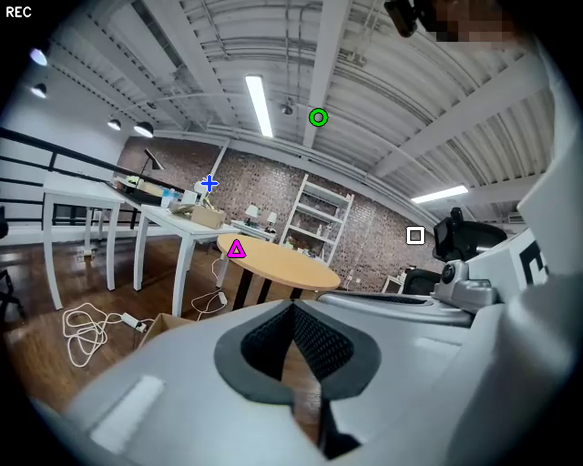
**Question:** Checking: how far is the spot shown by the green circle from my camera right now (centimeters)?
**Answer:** 162 cm

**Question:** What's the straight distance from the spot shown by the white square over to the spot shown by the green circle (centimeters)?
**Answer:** 379 cm

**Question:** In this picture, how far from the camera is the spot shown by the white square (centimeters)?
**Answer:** 300 cm

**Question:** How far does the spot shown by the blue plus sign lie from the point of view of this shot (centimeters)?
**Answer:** 290 cm

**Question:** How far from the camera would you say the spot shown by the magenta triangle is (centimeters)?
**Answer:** 82 cm

